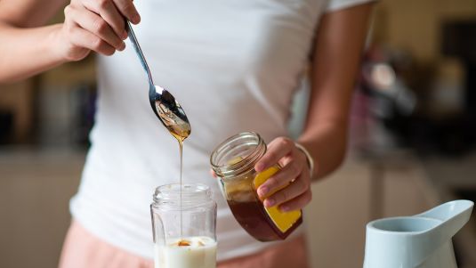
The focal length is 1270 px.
**Which one is farther, camera-wise: the point at (191, 15) or the glass jar at (246, 185)? Reply in plain English.**
The point at (191, 15) sits farther back.

**how far is the metal spoon at (162, 98) from the glass jar at (246, 185) in real life
I need it in cm. Round it. Reply in plain English.**
It comes to 17 cm.

**Which is closer: the metal spoon, the point at (335, 25)? Reply in plain English.**
The metal spoon is closer.

**What's the 3D distance the point at (183, 37) to the point at (191, 15) (cm)? Round it. Reply in plain English.**
Approximately 3 cm.

**the depth at the point at (183, 37) (cm)? Round it. Reply in plain English.**
It's about 170 cm away.

